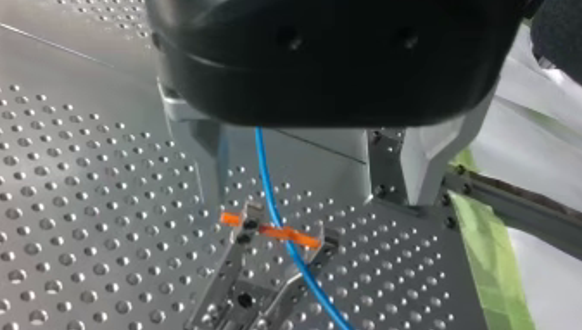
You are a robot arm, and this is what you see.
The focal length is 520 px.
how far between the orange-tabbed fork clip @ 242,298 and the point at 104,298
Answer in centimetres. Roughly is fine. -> Just about 14 cm.
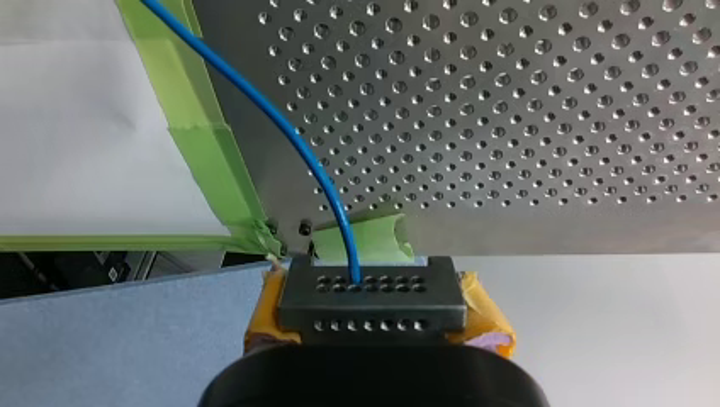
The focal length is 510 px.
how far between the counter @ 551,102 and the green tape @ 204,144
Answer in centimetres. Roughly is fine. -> Just about 23 cm.
